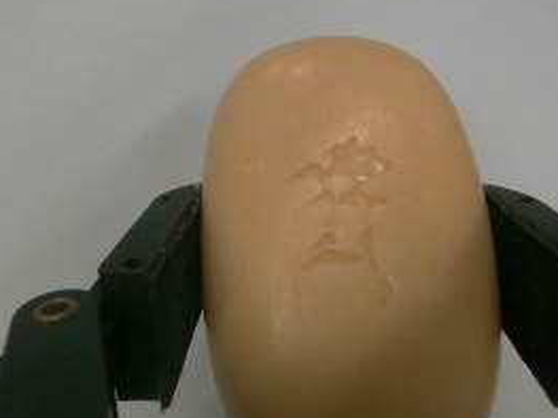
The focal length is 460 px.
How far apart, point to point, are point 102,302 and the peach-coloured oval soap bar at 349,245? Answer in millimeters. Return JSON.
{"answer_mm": 39}
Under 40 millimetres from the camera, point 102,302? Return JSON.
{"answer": false}
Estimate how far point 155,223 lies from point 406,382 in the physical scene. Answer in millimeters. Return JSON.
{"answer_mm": 49}
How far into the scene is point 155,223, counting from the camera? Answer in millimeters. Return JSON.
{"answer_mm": 81}
